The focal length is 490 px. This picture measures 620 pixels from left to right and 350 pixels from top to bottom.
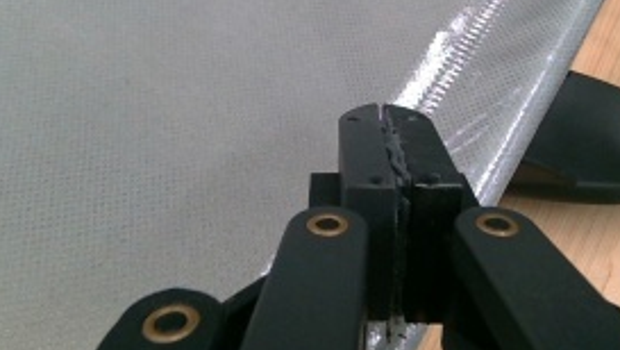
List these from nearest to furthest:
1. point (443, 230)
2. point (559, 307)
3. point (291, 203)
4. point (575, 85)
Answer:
point (559, 307) → point (443, 230) → point (291, 203) → point (575, 85)

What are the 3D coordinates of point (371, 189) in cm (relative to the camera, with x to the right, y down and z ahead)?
(1.0, 0.2, 8.3)

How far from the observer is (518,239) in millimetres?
72

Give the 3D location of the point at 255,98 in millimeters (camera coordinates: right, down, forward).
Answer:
(-19, -27, 176)

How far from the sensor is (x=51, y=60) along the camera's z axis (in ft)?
0.570

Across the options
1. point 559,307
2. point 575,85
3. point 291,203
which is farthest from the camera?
point 575,85

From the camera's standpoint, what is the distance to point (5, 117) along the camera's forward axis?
0.167 meters

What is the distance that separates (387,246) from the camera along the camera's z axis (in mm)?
83

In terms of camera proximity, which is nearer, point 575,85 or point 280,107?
point 280,107

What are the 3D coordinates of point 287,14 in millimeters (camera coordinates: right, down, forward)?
(-9, -61, 185)

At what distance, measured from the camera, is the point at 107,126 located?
16.9cm

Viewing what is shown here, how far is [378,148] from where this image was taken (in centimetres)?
9.6

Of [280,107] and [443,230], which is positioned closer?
[443,230]

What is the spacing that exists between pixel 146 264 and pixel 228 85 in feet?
0.220

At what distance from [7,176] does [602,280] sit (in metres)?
0.320

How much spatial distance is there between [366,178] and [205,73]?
110 millimetres

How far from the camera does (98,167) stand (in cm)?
16.5

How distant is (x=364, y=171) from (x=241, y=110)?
96mm

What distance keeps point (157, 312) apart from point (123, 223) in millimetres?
102

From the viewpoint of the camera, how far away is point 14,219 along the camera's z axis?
0.154 metres

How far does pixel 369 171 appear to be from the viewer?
0.088 m

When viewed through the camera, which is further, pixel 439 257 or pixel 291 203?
pixel 291 203

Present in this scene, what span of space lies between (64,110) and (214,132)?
0.051 meters
